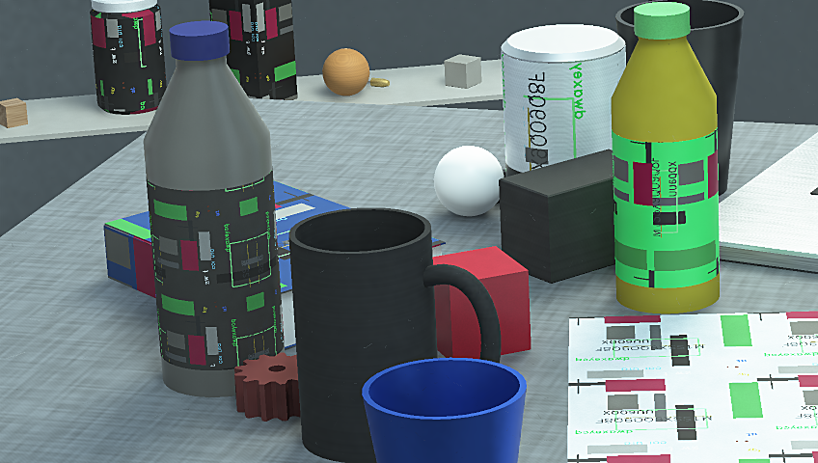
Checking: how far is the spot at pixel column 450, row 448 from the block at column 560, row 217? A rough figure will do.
roughly 38 cm
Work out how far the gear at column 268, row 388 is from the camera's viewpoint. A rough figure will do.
roughly 147 cm
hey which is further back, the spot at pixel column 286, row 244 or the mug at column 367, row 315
the spot at pixel column 286, row 244
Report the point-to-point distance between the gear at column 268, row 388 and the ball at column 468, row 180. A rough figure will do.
roughly 31 cm
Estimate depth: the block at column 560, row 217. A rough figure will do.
roughly 164 cm
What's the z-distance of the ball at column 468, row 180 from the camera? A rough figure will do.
roughly 174 cm
